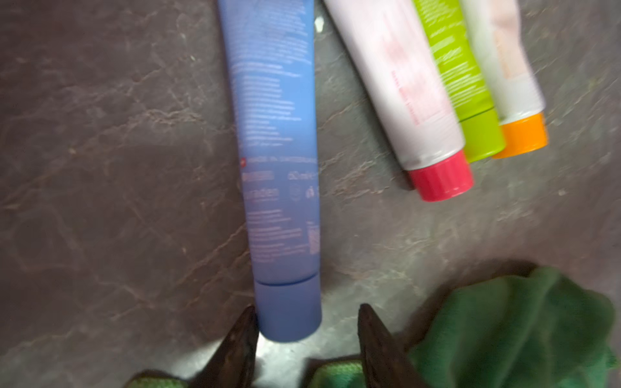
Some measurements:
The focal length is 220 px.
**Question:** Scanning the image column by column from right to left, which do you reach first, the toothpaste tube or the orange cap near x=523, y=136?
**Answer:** the orange cap

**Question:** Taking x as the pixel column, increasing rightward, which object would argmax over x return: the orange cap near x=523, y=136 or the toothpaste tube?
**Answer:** the orange cap

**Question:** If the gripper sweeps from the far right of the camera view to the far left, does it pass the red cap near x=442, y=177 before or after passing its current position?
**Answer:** before

